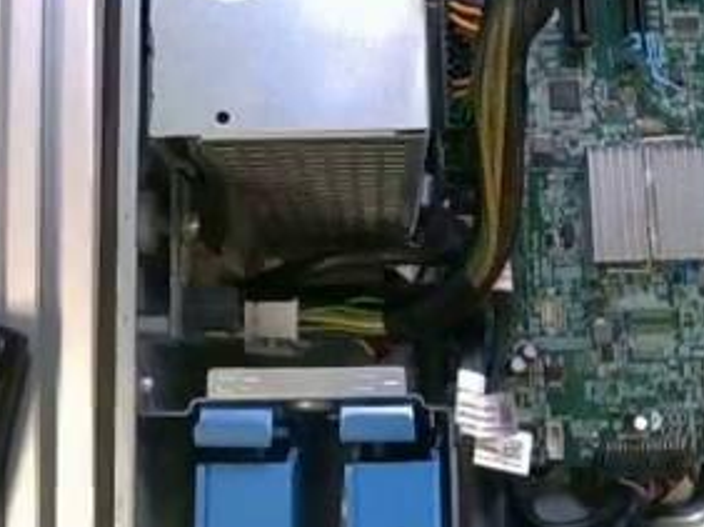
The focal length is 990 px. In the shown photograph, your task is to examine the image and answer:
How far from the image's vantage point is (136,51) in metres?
0.214

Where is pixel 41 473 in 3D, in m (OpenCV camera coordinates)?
(-0.118, 0.080, 0.375)

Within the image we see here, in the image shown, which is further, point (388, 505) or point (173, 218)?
point (173, 218)

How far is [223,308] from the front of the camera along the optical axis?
23.5 cm

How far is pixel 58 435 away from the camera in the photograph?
377 millimetres

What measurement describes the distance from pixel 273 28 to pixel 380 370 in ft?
0.261

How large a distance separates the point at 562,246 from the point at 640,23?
0.284 ft

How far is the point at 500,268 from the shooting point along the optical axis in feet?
0.942

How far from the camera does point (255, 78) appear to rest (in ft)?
0.713

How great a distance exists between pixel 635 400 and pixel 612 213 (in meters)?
0.067

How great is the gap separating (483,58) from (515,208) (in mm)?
44

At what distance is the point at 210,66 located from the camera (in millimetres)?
218

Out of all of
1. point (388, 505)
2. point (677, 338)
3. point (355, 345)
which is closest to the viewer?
point (388, 505)

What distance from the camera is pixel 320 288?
325 mm

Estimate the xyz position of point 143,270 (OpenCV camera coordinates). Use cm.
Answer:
(-4.6, 0.2, 21.9)

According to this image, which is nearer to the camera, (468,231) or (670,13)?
(468,231)

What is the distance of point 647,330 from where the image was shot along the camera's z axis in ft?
1.151

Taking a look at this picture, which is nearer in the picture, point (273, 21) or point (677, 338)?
point (273, 21)

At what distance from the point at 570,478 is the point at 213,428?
0.184 metres

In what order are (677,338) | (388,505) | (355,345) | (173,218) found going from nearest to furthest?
(388,505)
(173,218)
(355,345)
(677,338)

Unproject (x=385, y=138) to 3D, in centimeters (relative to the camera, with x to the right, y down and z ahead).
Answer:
(0.8, -2.8, 21.8)

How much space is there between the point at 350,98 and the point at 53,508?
0.236 meters

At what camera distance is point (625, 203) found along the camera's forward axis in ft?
1.150
